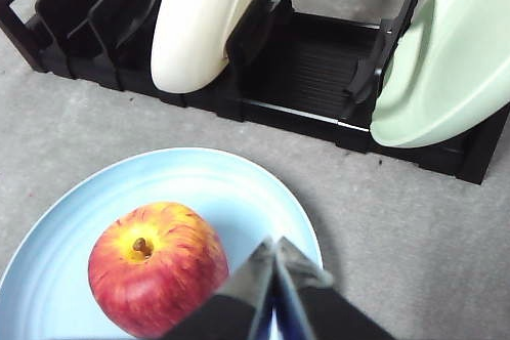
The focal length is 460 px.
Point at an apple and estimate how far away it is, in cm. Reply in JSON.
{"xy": [157, 263], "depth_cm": 22.8}
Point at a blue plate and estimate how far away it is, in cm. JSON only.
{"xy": [45, 304], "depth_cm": 29.7}
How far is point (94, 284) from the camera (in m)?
0.229
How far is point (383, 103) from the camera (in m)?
0.331
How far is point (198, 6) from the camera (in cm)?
24.0
